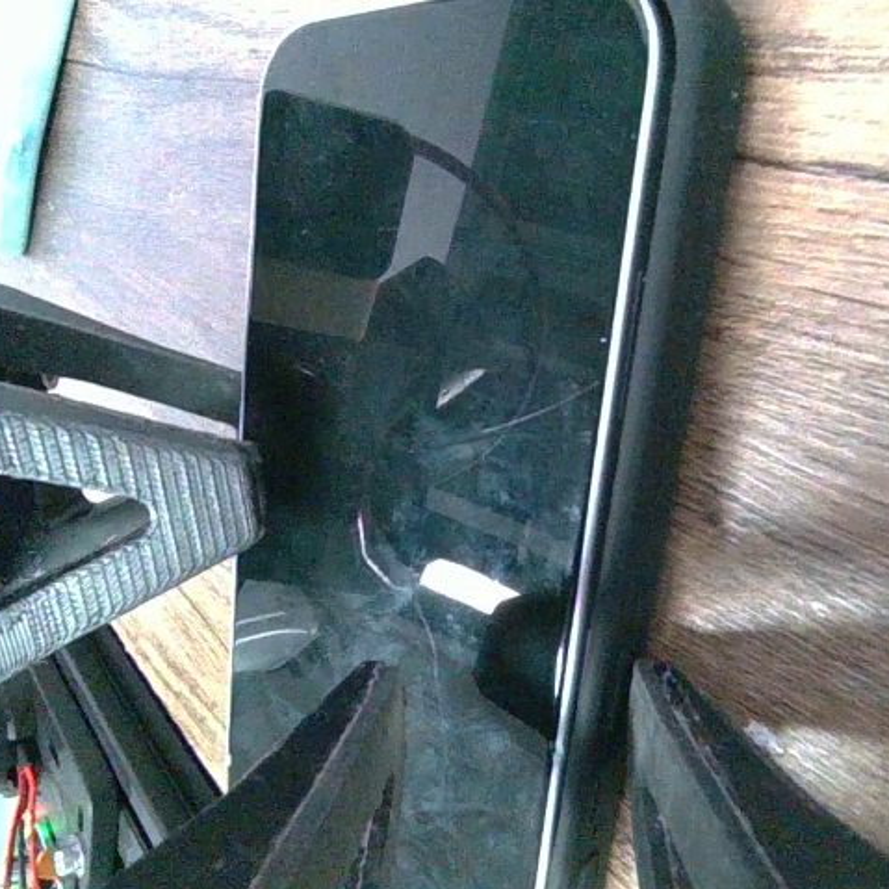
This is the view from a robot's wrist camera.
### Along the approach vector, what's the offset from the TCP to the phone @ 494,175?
I'd say 23 millimetres.

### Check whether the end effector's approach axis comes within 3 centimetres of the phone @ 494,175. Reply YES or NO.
NO

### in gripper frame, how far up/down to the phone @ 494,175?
Move 64 millimetres up.

